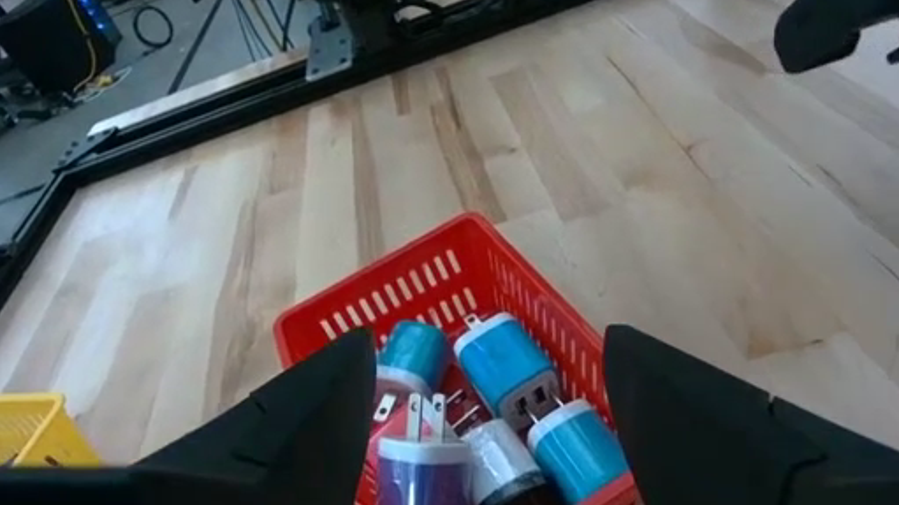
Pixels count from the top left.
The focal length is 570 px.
How far left or right of the fingertips is the red tray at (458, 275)?
=> Left by 0.2 centimetres
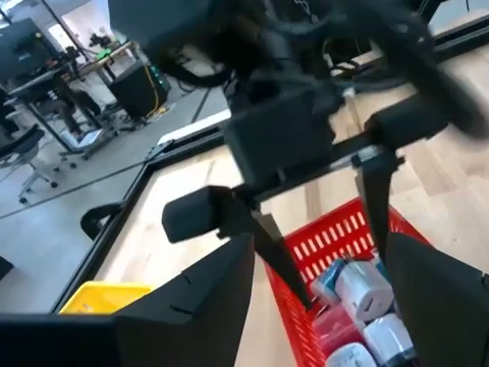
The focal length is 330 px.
How far left or right of the fingertips is the red tray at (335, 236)?
=> Right by 2.7 centimetres
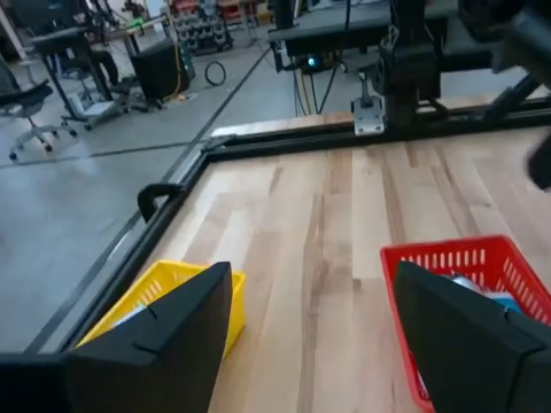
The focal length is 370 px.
How far left or right of the fingertips is the yellow tray at (167, 274)?
=> Left by 13.2 centimetres
